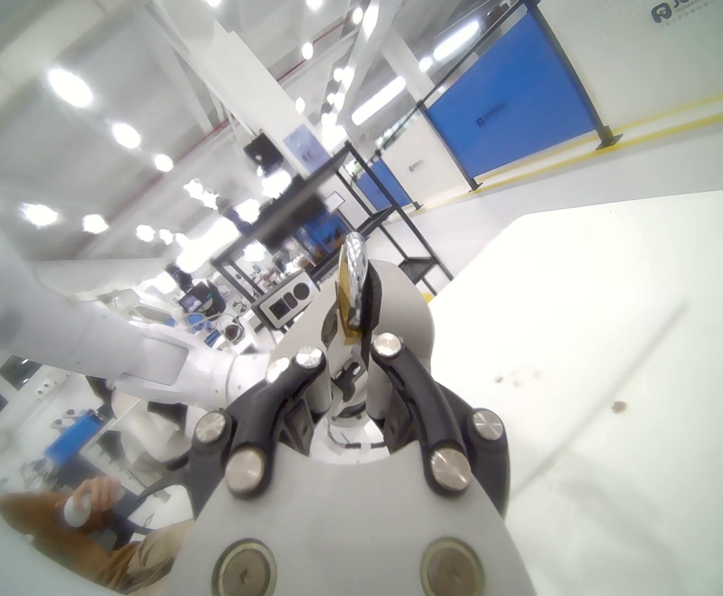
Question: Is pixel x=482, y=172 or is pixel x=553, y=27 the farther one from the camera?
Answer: Pixel x=482, y=172.

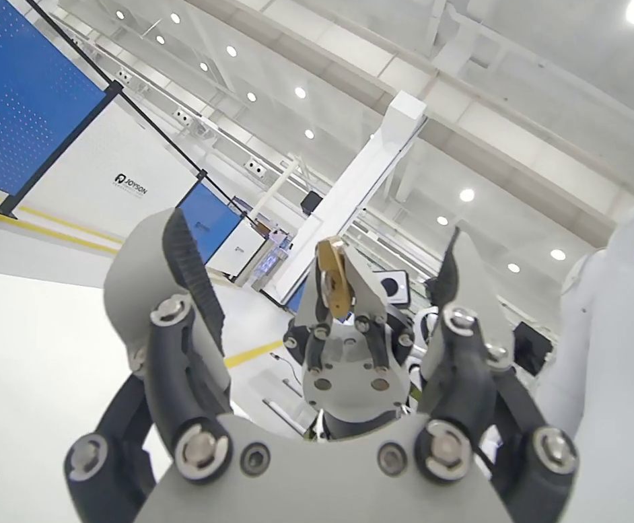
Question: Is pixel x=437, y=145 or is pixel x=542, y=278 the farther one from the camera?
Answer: Pixel x=542, y=278.

